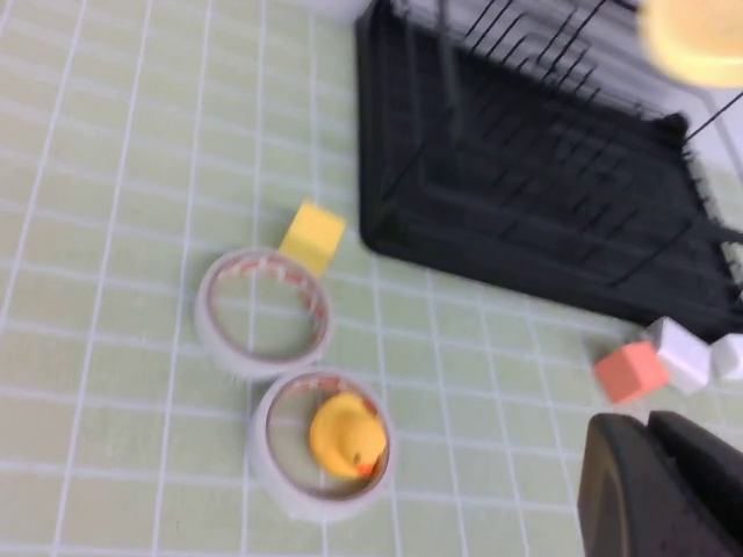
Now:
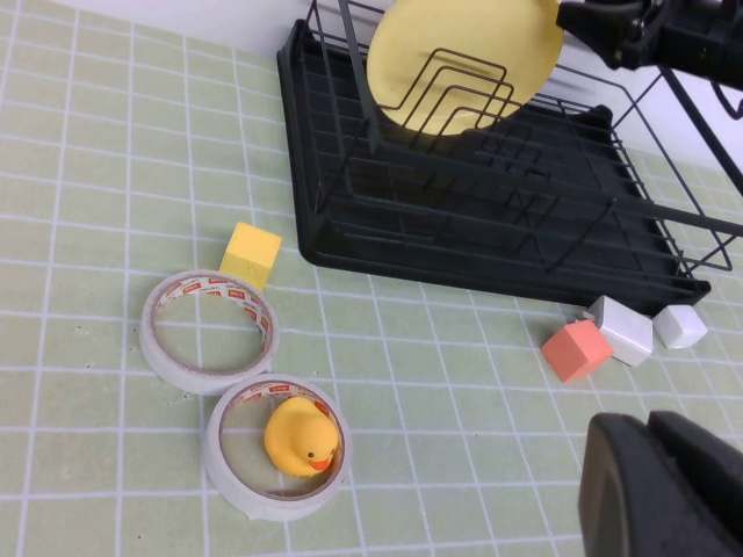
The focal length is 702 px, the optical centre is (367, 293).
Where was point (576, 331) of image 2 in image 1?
[633, 352]
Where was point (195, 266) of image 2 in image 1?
[254, 243]
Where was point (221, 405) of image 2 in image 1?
[270, 393]
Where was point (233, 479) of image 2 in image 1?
[277, 475]
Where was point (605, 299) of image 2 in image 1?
[666, 321]
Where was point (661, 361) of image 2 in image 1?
[713, 392]
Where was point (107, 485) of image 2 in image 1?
[150, 466]
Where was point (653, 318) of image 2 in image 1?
[710, 345]
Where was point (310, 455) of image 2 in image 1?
[356, 457]
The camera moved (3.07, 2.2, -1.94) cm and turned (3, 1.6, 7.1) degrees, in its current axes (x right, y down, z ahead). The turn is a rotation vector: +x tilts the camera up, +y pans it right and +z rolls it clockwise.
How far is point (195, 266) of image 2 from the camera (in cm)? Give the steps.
Match in image 1: (254, 243)
Lens distortion: small
Without the rotation = (254, 243) rotated by (-3, -1.6, -7.1) degrees = (231, 295)
Disparity in x = 231 - 195 = 36 px
Pixels from centre = 231 - 367 = -136 px
Depth = (focal length * move right - pixels from centre * move ahead) / disparity = (702 * 3.07 - (-136) * (-1.94)) / 36 = (2155.14 - 263.84) / 36 = 1891.3 / 36 = 52.5 cm
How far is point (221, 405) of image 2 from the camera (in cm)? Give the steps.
Match in image 1: (270, 393)
Lens distortion: small
Without the rotation = (270, 393) rotated by (-3, -1.6, -7.1) degrees = (265, 444)
Disparity in x = 265 - 221 = 44 px
Pixels from centre = 265 - 367 = -102 px
Depth = (focal length * move right - pixels from centre * move ahead) / disparity = (702 * 3.07 - (-102) * (-1.94)) / 44 = (2155.14 - 197.88) / 44 = 1957.26 / 44 = 44.5 cm
